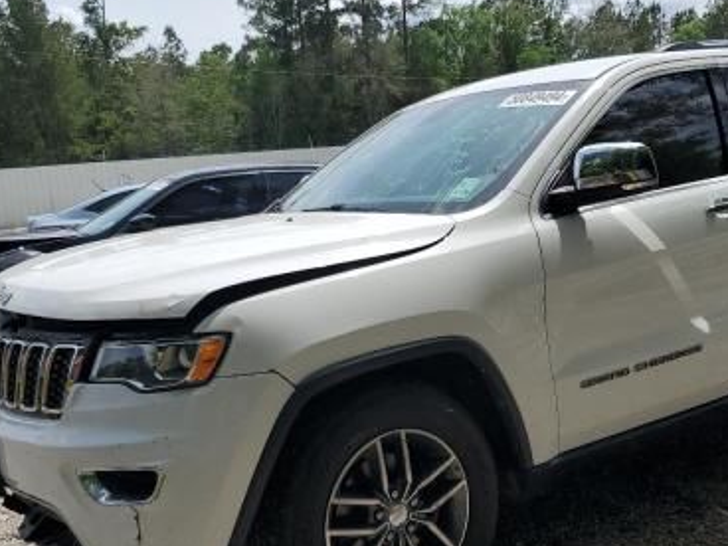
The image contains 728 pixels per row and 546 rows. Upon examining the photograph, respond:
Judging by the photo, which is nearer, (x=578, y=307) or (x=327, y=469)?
(x=327, y=469)

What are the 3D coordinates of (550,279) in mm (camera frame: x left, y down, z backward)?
(-649, 23, -3438)

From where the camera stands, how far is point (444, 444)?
3.21 m

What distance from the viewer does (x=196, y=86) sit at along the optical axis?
78.8 metres

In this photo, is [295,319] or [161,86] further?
[161,86]

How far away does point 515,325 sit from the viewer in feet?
11.0

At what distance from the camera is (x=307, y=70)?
68618 mm

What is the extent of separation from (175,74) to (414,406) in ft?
251

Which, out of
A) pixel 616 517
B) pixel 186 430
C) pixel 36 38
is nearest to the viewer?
pixel 186 430

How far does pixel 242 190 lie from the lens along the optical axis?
31.7 feet

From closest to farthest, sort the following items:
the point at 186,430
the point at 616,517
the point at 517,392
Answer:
the point at 186,430, the point at 517,392, the point at 616,517

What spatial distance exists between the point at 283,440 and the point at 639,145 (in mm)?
1694

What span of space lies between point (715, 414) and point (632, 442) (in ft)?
1.68

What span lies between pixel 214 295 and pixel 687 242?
1924 mm

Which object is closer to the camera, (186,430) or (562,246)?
(186,430)

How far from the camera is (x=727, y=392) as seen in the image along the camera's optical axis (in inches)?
157

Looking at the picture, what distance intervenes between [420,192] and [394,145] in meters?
0.66

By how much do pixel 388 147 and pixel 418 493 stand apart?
69.3 inches

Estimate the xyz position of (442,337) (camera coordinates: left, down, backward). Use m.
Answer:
(-0.25, 0.21, -3.18)

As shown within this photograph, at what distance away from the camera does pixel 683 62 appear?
4159mm

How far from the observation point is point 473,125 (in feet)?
13.4

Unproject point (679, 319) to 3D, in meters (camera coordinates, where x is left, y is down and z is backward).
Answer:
(-1.22, 0.18, -3.77)

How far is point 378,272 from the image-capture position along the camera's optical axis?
124 inches
